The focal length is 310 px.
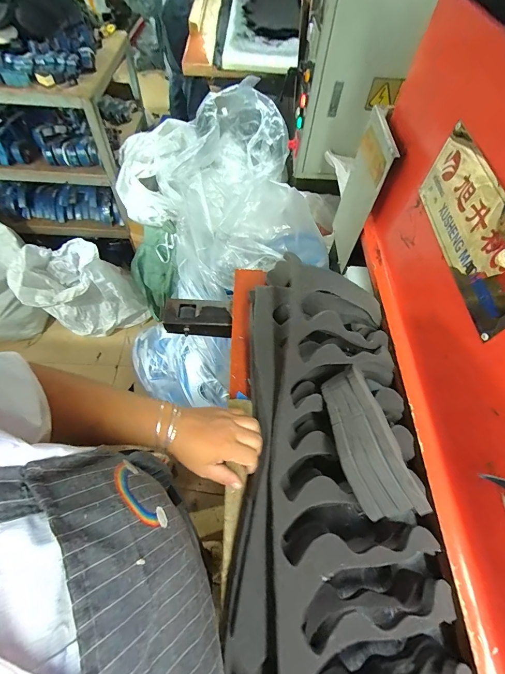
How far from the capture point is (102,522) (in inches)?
8.11

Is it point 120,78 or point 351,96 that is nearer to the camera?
point 351,96

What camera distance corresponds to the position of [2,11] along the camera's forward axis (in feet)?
2.62

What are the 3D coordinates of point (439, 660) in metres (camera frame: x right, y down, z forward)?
(0.200, 0.346, 0.331)

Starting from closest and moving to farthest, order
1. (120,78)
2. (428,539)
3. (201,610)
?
1. (201,610)
2. (428,539)
3. (120,78)

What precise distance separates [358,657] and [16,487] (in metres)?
0.46

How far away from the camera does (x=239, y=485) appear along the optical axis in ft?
1.37

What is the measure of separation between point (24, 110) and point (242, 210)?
96.7 centimetres

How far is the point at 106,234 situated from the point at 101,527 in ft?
4.88

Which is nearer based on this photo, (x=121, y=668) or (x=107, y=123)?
(x=121, y=668)

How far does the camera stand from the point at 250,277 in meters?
0.65

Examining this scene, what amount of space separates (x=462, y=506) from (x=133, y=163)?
4.639ft

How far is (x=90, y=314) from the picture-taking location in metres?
1.56

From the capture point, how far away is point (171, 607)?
22.1 cm

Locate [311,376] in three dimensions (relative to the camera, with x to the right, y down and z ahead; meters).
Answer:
(0.100, 0.067, 0.526)

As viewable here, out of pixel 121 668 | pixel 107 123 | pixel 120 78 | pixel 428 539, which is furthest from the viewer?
pixel 120 78

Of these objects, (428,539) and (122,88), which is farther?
(122,88)

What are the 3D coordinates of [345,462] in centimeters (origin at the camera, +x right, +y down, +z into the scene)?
(11.2, 15.1, 37.4)

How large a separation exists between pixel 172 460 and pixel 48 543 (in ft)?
3.80

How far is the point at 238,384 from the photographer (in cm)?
54.7

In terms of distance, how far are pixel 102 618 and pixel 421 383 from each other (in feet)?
1.51

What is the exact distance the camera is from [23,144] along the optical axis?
1.09 meters

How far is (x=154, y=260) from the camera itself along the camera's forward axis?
4.517 ft
